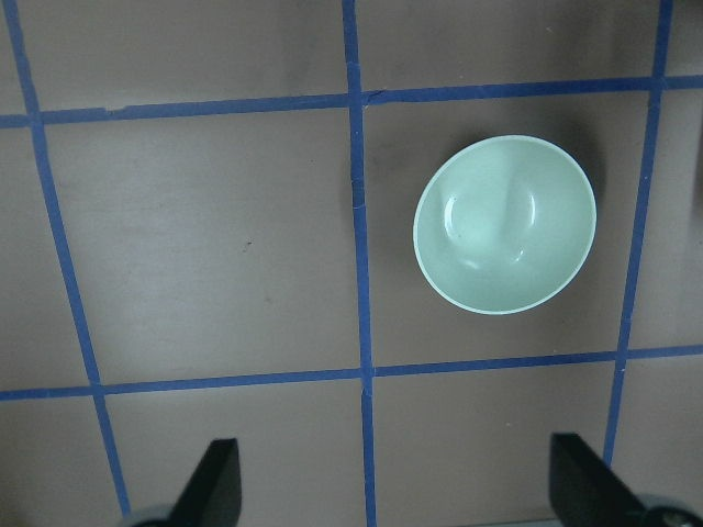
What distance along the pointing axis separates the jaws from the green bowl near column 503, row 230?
270 millimetres
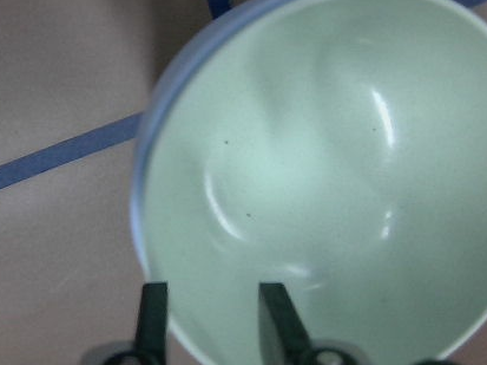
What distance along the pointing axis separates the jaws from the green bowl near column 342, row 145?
74 millimetres
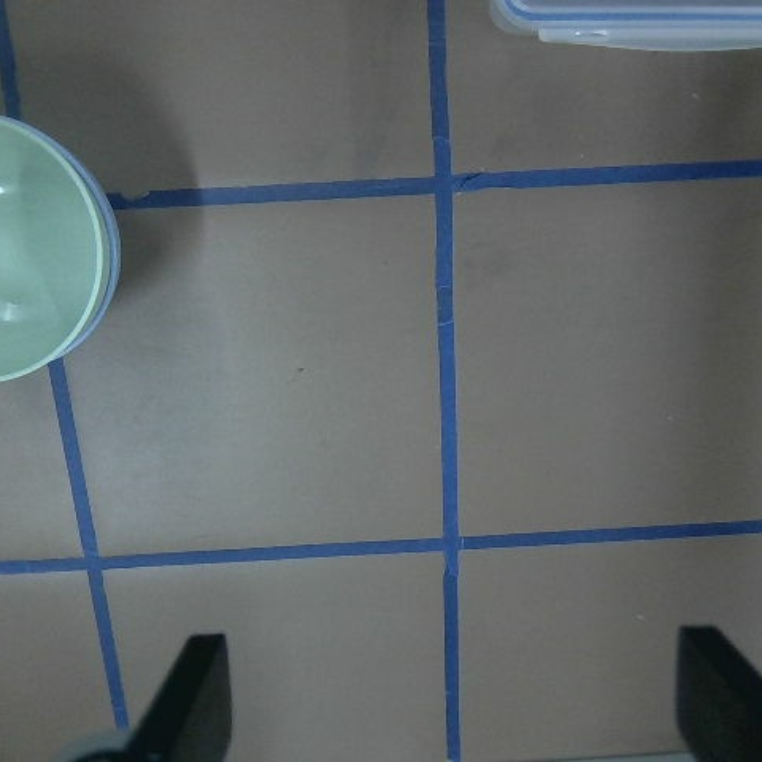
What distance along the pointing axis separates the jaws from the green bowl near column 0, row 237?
282 millimetres
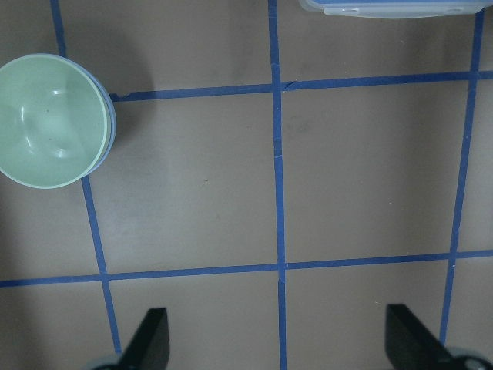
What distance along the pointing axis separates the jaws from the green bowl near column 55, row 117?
272 millimetres
